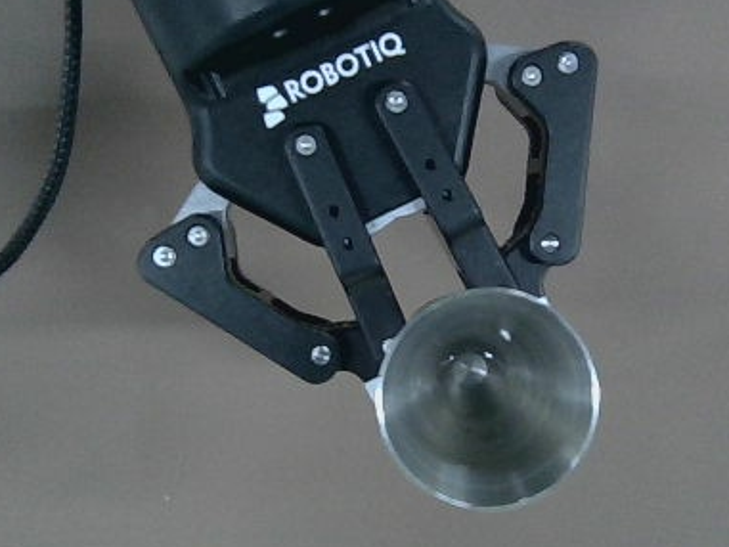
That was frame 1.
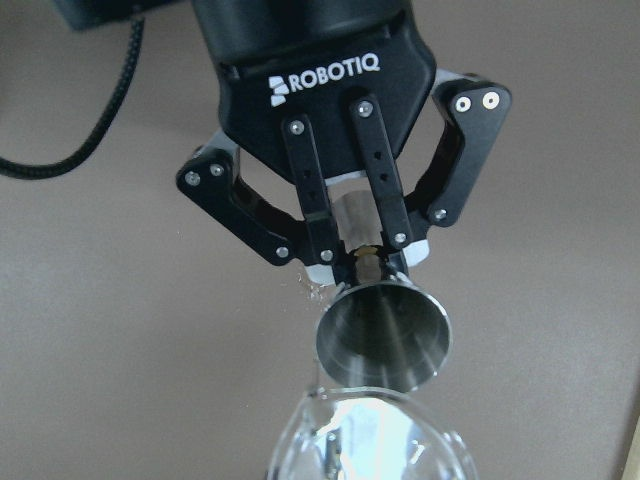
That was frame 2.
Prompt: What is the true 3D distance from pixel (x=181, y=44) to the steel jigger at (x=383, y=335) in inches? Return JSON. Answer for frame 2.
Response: {"estimate_in": 11.1}

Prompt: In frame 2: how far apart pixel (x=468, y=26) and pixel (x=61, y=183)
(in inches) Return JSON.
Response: {"estimate_in": 13.2}

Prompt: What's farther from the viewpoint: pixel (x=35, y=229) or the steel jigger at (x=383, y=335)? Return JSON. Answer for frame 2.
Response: {"estimate": "pixel (x=35, y=229)"}

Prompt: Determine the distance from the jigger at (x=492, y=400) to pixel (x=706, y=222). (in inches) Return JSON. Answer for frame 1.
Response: {"estimate_in": 9.6}

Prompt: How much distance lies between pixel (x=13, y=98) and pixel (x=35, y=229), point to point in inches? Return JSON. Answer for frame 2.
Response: {"estimate_in": 4.0}

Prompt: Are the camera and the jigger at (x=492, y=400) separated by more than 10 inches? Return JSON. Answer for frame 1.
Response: {"estimate": false}

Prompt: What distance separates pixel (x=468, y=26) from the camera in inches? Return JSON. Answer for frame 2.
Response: {"estimate_in": 13.8}

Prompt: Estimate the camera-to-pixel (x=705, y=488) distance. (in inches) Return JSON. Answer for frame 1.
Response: {"estimate_in": 15.0}

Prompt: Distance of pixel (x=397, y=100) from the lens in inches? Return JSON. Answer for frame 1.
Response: {"estimate_in": 8.7}

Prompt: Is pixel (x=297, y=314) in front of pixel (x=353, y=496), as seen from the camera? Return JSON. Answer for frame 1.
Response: {"estimate": true}

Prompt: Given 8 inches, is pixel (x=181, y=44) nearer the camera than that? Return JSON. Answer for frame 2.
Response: {"estimate": false}

